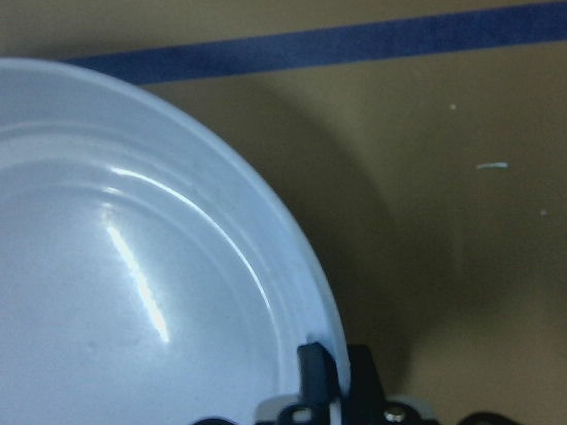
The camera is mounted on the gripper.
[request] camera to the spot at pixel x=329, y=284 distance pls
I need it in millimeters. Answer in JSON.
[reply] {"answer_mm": 157}
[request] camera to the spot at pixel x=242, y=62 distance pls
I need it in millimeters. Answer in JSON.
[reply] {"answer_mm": 140}
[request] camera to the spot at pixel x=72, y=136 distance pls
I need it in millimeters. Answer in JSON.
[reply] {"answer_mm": 145}
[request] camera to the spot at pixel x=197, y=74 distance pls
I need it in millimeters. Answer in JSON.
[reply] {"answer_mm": 144}
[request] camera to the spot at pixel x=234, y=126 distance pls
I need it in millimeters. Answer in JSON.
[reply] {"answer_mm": 147}
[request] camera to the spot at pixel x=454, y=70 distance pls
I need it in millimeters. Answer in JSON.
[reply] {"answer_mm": 131}
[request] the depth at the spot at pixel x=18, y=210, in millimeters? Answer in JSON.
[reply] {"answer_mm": 159}
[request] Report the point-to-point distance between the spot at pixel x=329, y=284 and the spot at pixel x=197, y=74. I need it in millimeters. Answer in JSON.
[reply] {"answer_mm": 78}
